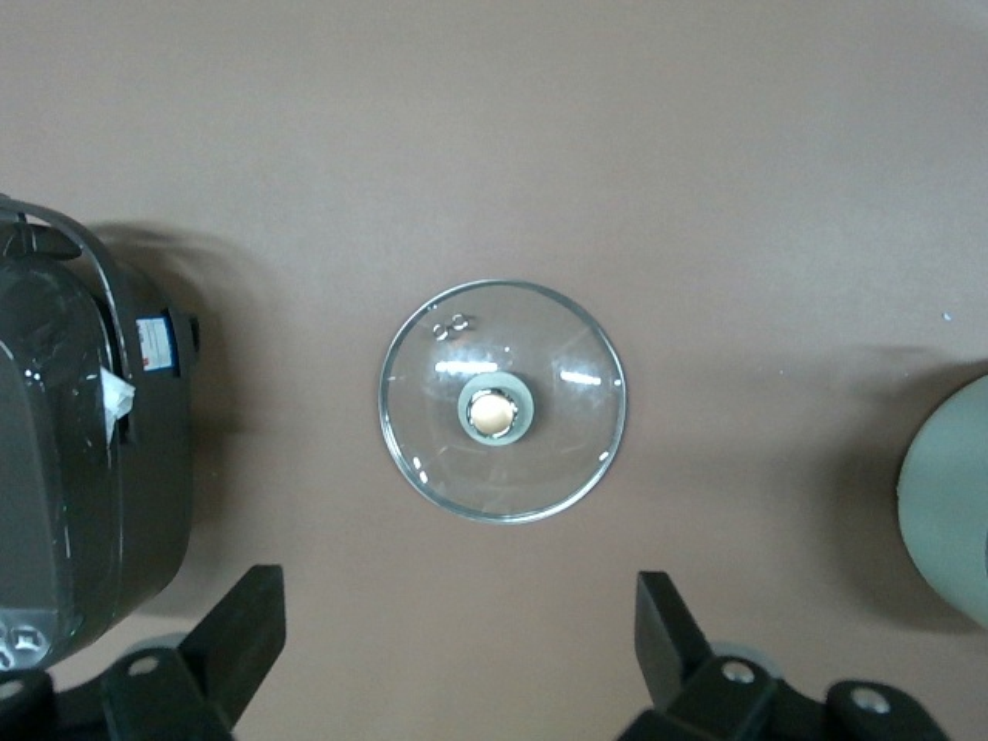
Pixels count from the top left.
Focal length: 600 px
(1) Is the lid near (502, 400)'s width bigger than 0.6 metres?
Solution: no
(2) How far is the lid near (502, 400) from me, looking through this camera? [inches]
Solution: 20.9 inches
